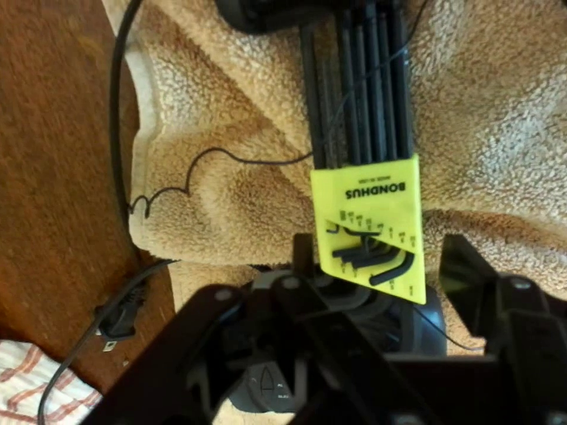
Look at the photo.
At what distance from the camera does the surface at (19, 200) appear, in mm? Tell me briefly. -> Looking through the camera, the surface at (19, 200) is about 230 millimeters away.
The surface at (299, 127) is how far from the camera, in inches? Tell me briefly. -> The surface at (299, 127) is at a depth of 7.2 inches.
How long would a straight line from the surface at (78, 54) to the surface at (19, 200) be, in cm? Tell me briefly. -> The surface at (78, 54) and the surface at (19, 200) are 8.8 centimeters apart.
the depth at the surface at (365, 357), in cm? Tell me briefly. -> In camera coordinates, the surface at (365, 357) has a depth of 8.6 centimeters.
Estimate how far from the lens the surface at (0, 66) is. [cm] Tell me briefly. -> The surface at (0, 66) is at a depth of 19.4 centimeters.
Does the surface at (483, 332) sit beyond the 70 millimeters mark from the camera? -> Yes
